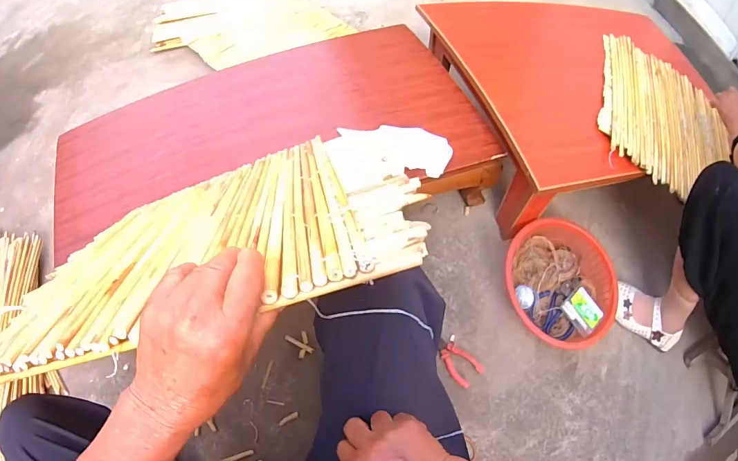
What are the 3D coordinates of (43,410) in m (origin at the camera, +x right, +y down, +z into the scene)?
(-0.342, 0.191, 0.328)

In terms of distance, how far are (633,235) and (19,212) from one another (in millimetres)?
1711

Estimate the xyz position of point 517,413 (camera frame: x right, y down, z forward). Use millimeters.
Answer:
(315, 342, 762)

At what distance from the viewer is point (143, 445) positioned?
0.21 metres

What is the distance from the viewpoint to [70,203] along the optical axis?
72.1 centimetres

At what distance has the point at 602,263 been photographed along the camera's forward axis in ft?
2.75

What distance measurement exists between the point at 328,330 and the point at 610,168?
2.131ft

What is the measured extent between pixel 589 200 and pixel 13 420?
1.19 m

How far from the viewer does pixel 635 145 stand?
2.419 feet

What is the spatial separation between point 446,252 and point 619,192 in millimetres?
524

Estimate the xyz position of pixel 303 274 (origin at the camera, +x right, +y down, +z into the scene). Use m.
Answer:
(-0.043, 0.029, 0.280)

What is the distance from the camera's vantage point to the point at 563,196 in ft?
3.26

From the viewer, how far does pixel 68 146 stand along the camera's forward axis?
31.30 inches

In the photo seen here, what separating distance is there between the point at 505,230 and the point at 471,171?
0.19m

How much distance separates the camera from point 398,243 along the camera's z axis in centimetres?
30.6

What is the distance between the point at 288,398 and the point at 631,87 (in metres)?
1.03

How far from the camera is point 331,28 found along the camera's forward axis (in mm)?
1209

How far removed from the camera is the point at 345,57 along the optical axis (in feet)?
2.90
